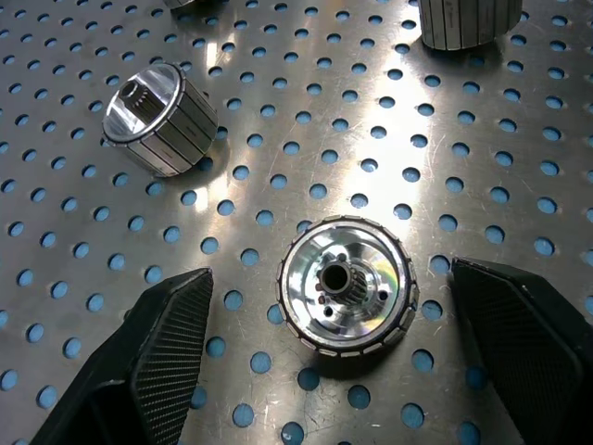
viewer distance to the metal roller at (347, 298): 9 centimeters
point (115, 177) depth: 15 centimeters
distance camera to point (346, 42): 16 centimeters
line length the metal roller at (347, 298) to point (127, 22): 19 centimeters
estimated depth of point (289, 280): 10 centimeters
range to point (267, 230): 13 centimeters
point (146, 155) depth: 13 centimeters
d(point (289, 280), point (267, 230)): 3 centimeters
